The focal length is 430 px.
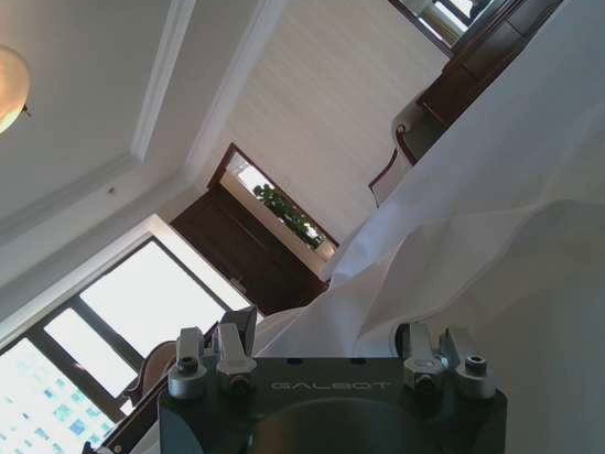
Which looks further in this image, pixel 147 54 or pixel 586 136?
pixel 147 54

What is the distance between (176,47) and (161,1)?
413 mm

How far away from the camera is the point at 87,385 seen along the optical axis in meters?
4.81

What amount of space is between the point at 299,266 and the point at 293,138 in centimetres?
177.2

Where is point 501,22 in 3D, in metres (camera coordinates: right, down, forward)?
(1.179, -1.211, 2.537)

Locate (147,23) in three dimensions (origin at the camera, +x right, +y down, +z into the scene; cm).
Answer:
(-107.5, -140.8, 293.0)

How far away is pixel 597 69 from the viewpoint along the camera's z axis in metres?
0.34

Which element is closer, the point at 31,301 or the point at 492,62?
the point at 492,62

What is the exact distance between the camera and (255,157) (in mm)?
4860

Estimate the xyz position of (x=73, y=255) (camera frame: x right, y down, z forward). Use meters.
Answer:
(-2.428, 0.298, 4.513)

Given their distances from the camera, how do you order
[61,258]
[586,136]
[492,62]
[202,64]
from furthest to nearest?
[61,258] → [202,64] → [492,62] → [586,136]

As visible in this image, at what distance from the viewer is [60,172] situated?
137.99 inches

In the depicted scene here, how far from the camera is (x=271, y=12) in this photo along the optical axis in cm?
375.8

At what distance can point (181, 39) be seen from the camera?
125.68 inches

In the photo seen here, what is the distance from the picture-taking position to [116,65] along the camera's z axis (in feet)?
9.86

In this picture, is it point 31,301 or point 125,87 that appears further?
point 31,301

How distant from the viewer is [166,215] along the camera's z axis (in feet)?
17.34

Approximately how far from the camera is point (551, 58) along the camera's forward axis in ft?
1.30

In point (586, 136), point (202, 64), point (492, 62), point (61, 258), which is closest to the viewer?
point (586, 136)

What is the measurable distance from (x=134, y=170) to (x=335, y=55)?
90.31 inches

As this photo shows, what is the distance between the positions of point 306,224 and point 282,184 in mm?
774

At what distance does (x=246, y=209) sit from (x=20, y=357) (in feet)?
9.87

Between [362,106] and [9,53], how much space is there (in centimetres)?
275.9
